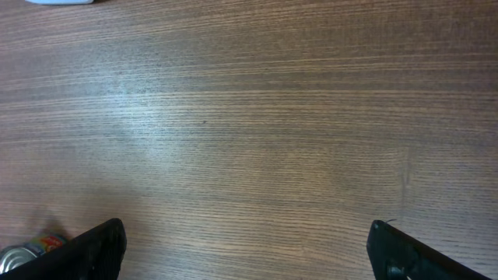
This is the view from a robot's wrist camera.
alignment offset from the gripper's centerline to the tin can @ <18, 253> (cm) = 22.6 left, 13.4 down
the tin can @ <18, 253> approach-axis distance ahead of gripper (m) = 0.105
